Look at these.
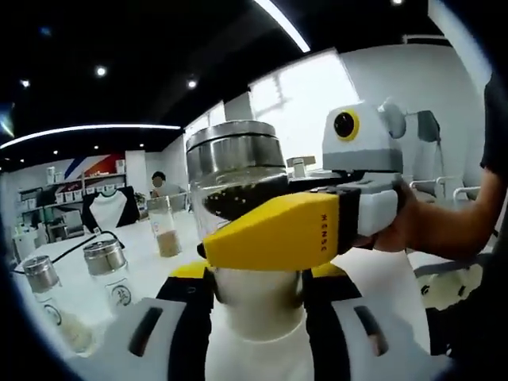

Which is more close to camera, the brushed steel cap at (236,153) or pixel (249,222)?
pixel (249,222)
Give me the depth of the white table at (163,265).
0.8 feet
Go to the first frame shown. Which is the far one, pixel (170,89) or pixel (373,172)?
pixel (170,89)
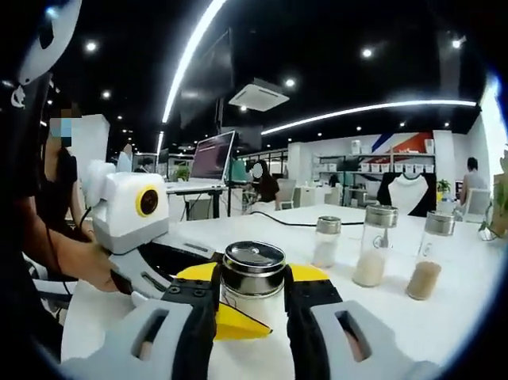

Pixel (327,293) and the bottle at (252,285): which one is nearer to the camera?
pixel (327,293)
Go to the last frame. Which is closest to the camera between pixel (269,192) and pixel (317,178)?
pixel (269,192)
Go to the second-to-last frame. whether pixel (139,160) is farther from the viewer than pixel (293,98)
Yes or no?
yes
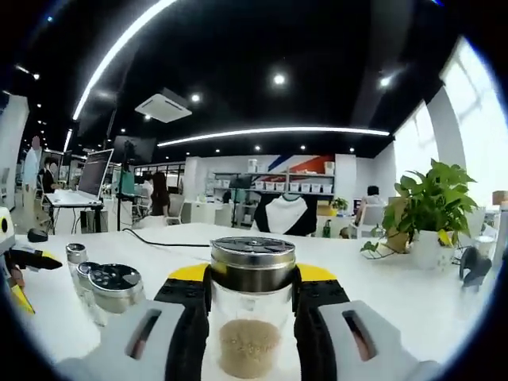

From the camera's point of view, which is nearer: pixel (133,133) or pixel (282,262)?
pixel (282,262)
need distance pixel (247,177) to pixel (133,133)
13.4 feet
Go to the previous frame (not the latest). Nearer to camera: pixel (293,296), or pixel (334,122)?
pixel (293,296)
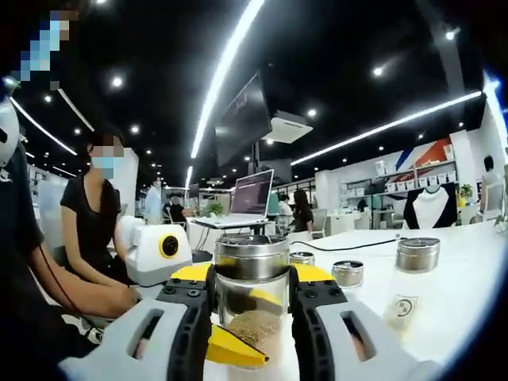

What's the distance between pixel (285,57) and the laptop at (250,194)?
7.1 feet
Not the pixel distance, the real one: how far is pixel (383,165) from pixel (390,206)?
4.2 feet
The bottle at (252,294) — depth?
0.3 feet
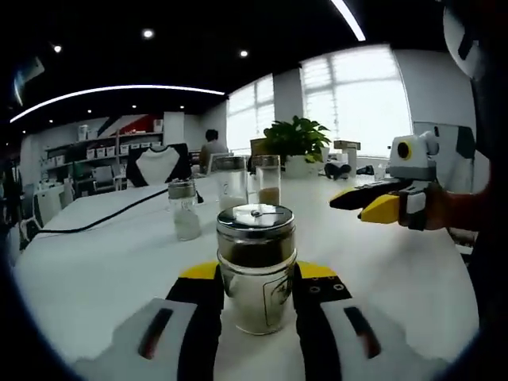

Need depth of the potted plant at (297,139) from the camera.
2.9 feet
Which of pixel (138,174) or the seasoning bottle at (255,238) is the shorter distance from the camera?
the seasoning bottle at (255,238)
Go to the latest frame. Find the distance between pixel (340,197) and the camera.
0.6 feet
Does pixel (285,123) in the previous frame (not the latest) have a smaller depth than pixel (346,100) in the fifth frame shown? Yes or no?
no
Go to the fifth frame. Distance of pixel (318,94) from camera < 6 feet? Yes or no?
no
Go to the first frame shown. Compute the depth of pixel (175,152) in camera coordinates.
14.4 feet
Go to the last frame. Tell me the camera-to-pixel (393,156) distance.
0.6 feet
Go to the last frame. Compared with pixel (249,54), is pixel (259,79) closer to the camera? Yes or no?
no
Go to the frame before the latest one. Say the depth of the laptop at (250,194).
2.9 feet
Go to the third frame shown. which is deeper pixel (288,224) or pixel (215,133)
pixel (215,133)
